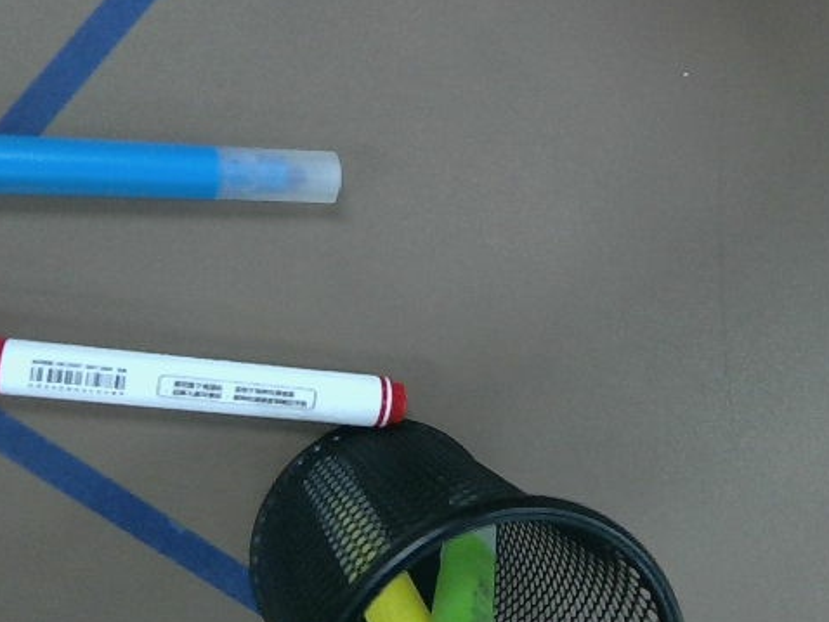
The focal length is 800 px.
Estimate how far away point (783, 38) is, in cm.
29.7
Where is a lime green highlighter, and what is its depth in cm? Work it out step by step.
Pixel: (463, 612)
Edge pixels: (432, 612), (493, 614)
Apparent size = sqrt((493 - 432)^2 + (614 - 612)^2) = 61 px
Physical size: about 1.3 cm
Distance from the camera = focal length * physical size / apparent size = 800 * 1.3 / 61 = 17.0 cm
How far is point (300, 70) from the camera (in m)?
0.242
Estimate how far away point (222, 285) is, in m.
0.238
